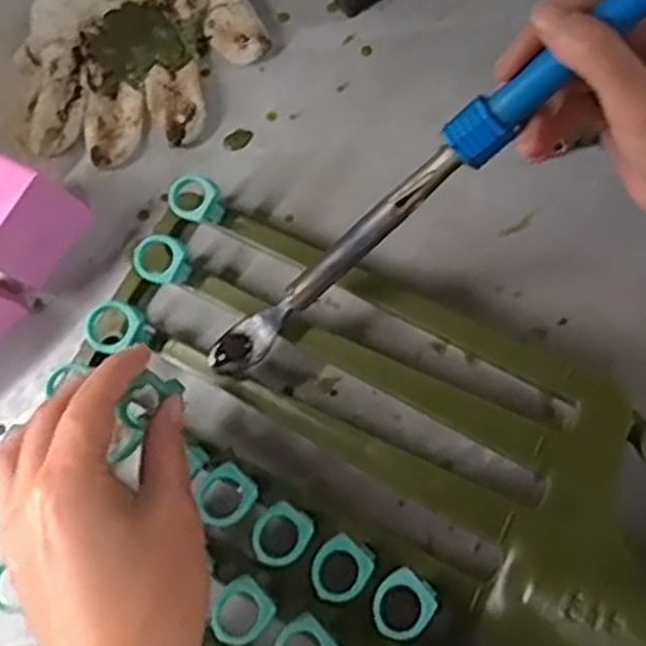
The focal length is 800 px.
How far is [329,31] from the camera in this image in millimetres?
510

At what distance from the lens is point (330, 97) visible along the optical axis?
496mm

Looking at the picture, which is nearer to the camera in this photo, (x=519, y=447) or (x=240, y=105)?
(x=519, y=447)

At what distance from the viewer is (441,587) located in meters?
0.39

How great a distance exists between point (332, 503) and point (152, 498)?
114mm

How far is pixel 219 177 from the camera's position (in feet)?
1.63

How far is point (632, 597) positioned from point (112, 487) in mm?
217

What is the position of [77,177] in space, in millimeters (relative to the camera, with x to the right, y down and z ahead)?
(-149, -92, 511)

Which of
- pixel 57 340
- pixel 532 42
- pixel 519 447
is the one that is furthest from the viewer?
pixel 57 340

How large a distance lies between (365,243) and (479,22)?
19.4 cm

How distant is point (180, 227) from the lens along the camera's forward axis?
1.539ft

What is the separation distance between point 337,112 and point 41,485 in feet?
0.89

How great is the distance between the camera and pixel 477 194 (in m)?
0.46

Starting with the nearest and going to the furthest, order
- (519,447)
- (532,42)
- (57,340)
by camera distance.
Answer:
1. (532,42)
2. (519,447)
3. (57,340)

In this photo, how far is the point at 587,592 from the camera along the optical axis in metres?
0.36

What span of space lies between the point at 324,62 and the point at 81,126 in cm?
15.5

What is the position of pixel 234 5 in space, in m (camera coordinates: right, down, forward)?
(-0.058, -0.207, 0.507)

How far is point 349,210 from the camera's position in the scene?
0.47m

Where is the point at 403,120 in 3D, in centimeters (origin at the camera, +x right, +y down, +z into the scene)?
(5.0, -12.6, 48.2)

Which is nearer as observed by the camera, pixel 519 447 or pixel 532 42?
pixel 532 42

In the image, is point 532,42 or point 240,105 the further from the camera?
point 240,105

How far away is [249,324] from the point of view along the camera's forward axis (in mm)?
440

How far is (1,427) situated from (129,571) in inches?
7.46
